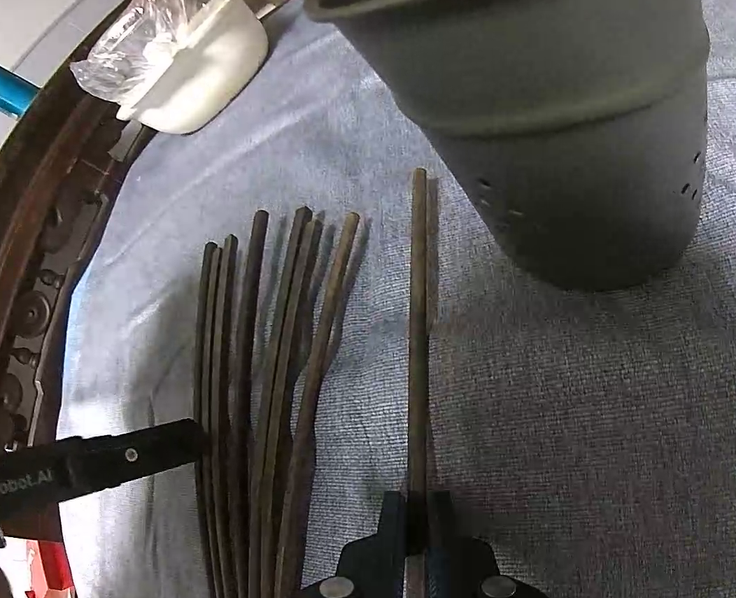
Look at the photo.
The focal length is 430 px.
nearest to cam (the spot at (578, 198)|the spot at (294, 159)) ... the spot at (578, 198)
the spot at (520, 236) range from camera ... 4.2 in
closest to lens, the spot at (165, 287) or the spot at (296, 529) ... the spot at (296, 529)
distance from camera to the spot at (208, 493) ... 6.6 in
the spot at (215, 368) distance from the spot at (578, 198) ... 6.6 in
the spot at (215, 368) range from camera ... 7.6 in
